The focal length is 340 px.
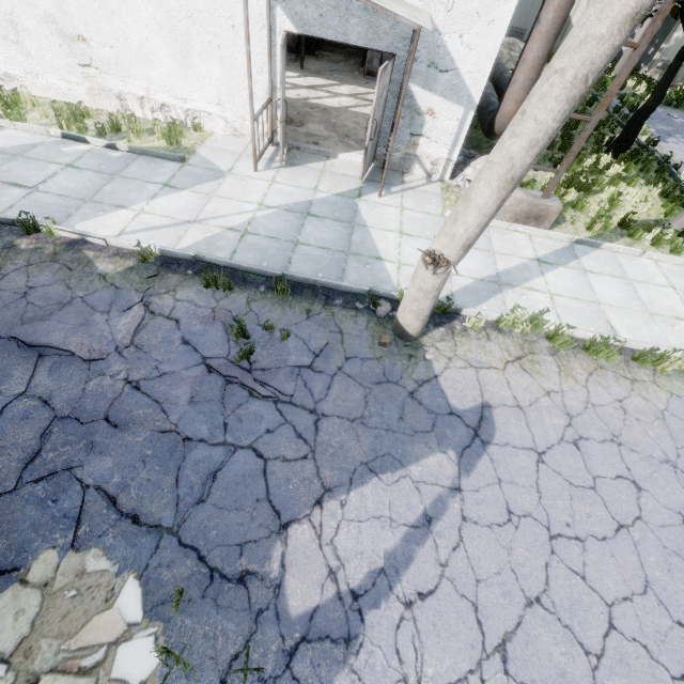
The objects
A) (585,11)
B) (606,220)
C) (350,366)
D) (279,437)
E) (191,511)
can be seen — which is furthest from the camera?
(606,220)

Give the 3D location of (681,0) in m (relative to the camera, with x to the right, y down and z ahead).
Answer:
(8.38, -8.43, 8.45)

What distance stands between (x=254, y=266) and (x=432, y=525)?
4571mm

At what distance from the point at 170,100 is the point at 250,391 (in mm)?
8211

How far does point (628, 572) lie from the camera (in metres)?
3.79

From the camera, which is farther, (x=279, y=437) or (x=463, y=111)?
(x=463, y=111)

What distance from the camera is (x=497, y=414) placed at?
4.81 meters

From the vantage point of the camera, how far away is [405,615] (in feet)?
10.8

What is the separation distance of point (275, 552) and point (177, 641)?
1.00 meters

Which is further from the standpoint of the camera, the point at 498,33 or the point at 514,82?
the point at 514,82

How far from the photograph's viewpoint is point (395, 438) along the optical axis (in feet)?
14.4

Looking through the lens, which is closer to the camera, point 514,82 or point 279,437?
point 279,437

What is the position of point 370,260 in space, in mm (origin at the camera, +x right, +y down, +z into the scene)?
(540, -1558, 6516)

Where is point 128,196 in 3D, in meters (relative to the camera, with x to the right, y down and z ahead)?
(-4.18, -2.86, 6.70)

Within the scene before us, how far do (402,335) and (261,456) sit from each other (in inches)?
107

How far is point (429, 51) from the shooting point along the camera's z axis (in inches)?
277

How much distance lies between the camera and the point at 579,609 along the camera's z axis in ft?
11.5

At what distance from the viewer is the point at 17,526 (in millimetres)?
3279

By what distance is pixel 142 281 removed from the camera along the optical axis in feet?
17.6

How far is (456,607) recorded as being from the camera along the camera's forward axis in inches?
133

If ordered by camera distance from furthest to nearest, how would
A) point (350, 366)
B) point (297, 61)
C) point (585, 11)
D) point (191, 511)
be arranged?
point (297, 61) > point (350, 366) > point (191, 511) > point (585, 11)

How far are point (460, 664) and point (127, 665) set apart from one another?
287cm

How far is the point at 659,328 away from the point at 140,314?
8934 millimetres
